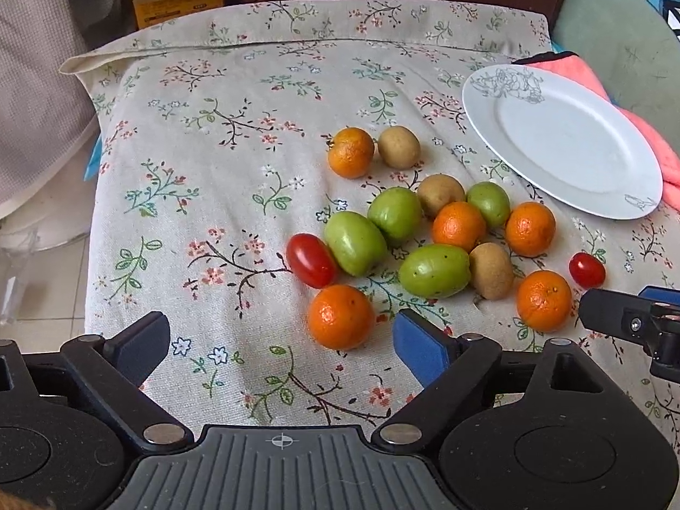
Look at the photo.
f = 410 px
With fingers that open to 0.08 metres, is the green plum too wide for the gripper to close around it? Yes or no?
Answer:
no
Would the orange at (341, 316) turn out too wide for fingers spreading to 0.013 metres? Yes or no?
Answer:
yes
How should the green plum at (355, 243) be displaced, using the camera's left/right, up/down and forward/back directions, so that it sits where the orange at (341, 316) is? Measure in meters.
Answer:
0.010 to the left, 0.029 down and 0.026 back
